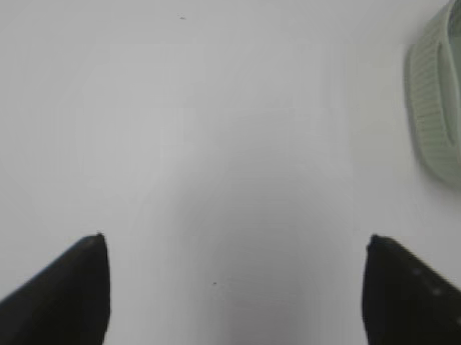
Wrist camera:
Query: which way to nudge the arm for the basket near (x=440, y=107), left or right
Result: right
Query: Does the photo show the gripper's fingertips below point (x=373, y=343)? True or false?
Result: false
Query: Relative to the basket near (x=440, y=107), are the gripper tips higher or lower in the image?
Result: lower
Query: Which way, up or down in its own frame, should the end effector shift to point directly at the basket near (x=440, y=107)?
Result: down
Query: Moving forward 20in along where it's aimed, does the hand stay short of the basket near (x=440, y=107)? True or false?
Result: false
